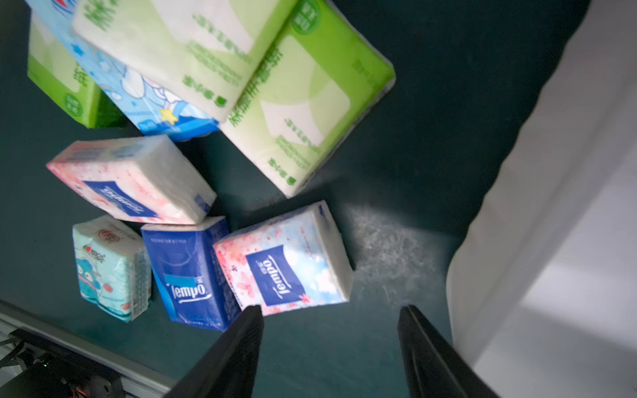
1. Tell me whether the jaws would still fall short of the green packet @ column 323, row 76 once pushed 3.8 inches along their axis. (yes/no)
No.
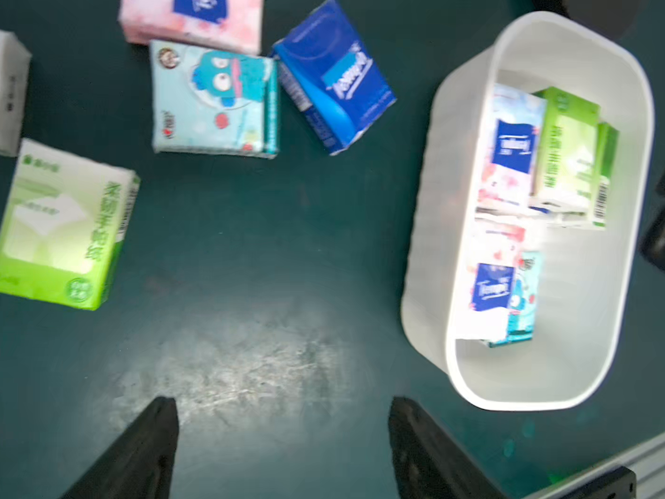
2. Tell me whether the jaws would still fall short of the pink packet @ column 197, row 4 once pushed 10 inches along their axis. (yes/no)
No.
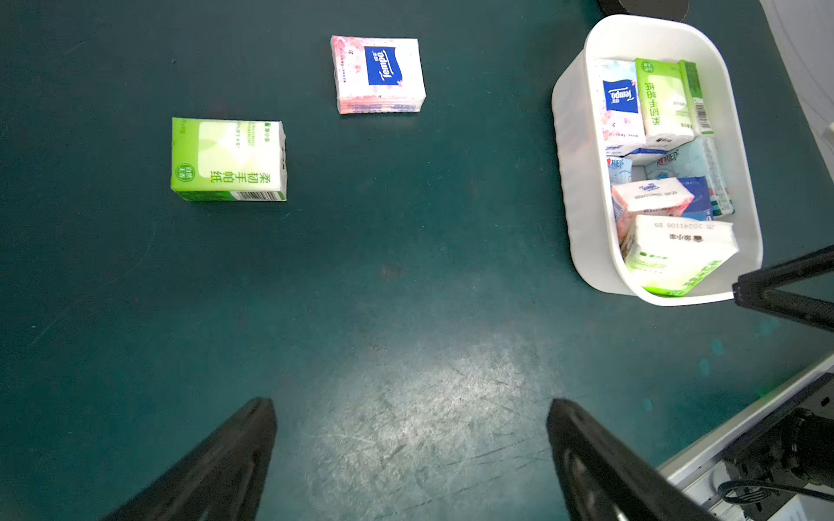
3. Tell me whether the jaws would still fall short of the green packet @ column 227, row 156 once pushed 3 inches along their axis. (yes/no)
Yes.
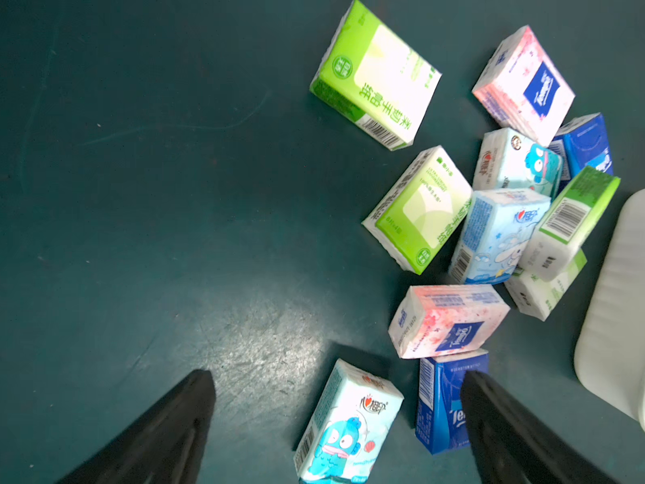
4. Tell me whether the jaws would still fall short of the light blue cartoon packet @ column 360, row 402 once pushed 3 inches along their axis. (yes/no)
No.
